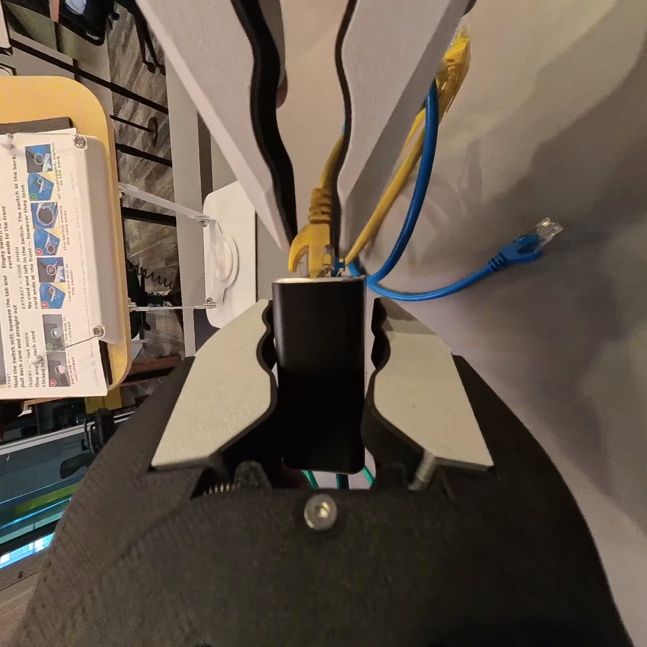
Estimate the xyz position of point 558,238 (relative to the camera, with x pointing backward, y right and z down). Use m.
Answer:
(-0.161, 0.139, -0.050)

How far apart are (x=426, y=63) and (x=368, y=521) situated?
9.0cm

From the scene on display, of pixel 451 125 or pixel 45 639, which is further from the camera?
pixel 451 125

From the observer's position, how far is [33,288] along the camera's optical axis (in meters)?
0.296

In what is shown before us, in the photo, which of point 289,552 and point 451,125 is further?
point 451,125

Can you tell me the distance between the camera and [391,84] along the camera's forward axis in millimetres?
57

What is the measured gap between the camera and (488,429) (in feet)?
0.220

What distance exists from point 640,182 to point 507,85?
9.6 cm

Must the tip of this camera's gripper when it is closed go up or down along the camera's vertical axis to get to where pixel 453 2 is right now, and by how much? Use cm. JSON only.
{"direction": "up", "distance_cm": 4.8}

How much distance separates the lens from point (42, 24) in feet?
12.727

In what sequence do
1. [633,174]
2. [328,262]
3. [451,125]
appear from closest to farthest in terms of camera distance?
[328,262] → [633,174] → [451,125]

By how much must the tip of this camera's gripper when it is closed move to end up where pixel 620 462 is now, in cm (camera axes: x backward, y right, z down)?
(-0.8, 16.4, 8.7)

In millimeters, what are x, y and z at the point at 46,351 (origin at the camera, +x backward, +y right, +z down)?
(-303, -309, 31)

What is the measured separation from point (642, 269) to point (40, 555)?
4.408m

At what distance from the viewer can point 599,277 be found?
15.0 cm

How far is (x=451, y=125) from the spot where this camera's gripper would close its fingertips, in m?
0.169

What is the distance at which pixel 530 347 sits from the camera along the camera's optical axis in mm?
175

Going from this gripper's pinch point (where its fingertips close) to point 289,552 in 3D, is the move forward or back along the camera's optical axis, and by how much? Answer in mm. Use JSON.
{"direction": "back", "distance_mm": 98}

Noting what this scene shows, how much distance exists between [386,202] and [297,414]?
6.97 inches

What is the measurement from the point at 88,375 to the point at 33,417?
15.363ft

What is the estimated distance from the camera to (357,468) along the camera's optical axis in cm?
8.9

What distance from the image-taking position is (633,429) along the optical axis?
14.6 cm

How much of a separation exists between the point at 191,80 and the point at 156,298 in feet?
7.212

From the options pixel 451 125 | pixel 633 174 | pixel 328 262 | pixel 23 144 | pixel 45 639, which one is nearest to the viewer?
pixel 45 639

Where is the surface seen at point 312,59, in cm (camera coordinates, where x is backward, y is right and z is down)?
(-28.0, -1.1, -27.3)

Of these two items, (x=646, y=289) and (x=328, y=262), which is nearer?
(x=328, y=262)

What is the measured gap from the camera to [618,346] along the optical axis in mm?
147
